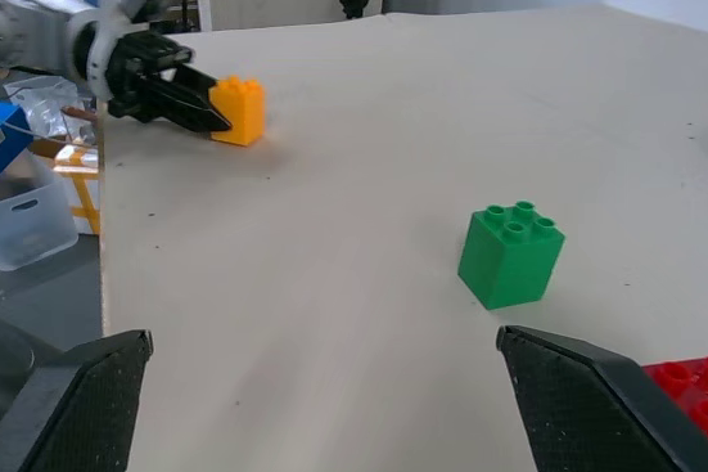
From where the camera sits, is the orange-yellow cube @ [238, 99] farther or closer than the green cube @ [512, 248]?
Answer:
Farther
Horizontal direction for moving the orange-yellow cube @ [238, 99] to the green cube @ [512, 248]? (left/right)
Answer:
Right
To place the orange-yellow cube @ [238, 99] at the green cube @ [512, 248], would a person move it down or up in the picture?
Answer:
Down
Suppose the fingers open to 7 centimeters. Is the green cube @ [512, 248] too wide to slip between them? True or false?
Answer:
False
